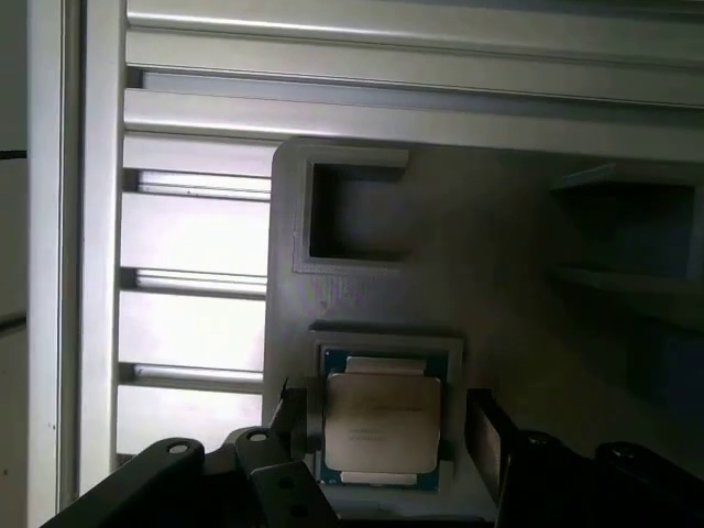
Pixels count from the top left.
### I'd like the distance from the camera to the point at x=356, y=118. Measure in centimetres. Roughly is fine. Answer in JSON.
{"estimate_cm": 17}

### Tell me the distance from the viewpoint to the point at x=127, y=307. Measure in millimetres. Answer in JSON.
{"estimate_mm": 177}

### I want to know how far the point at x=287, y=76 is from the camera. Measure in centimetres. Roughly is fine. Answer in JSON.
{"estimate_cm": 17}

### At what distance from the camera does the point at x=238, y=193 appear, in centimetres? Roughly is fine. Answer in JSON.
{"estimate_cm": 17}

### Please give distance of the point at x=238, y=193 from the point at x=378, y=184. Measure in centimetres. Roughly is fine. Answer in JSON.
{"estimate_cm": 6}

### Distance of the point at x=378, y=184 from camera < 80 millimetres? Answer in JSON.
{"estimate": false}

